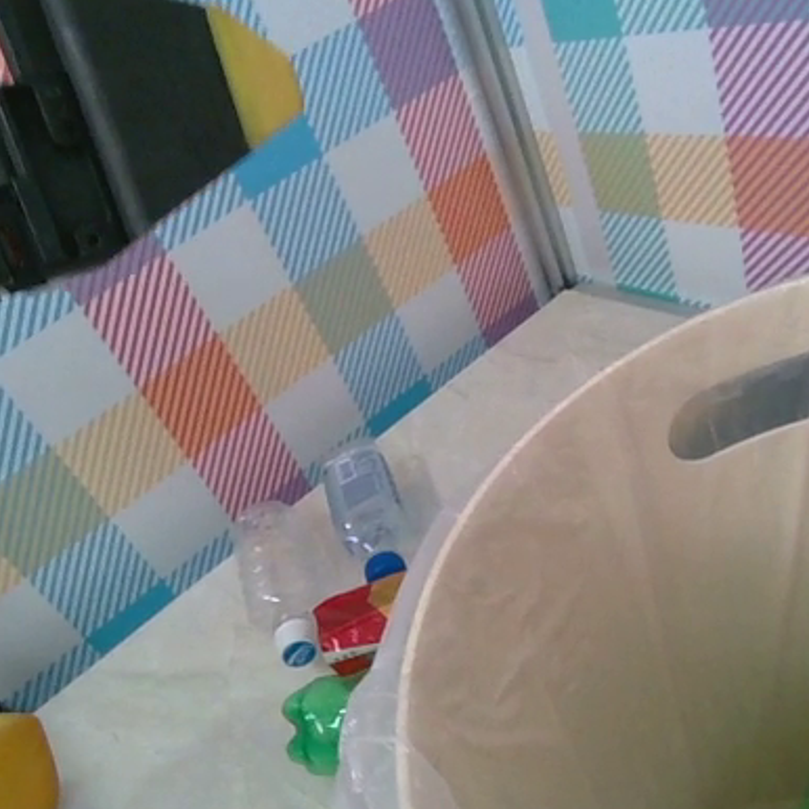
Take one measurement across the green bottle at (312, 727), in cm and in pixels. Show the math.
Physical size ≈ 5.6 cm
Opposite edges: (303, 765), (324, 677)
Size in pixels = sqrt((324 - 303)^2 + (765 - 677)^2) = 90 px
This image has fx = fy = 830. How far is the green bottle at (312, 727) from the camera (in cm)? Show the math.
Distance = focal length * physical size / size in pixels = 830 * 5.6 / 90 = 51.6 cm
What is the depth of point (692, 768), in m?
0.344
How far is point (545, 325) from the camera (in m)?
0.881
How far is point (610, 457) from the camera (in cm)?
27.0
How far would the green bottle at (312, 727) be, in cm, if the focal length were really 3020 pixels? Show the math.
Distance = focal length * physical size / size in pixels = 3020 * 5.6 / 90 = 187.9 cm
